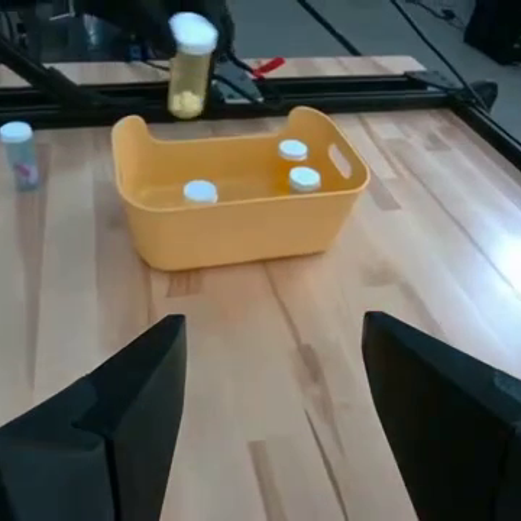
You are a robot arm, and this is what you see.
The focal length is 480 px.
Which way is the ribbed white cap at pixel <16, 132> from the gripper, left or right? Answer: left
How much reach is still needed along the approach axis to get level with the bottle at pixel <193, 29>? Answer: 0.195 m
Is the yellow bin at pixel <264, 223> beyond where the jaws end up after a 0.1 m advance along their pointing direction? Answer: yes
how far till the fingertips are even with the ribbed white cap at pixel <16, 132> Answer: 0.344 m
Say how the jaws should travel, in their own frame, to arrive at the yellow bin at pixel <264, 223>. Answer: right by 0.006 m / down by 0.049 m / forward by 0.256 m
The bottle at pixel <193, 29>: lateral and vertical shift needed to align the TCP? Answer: left by 0.038 m / up by 0.082 m
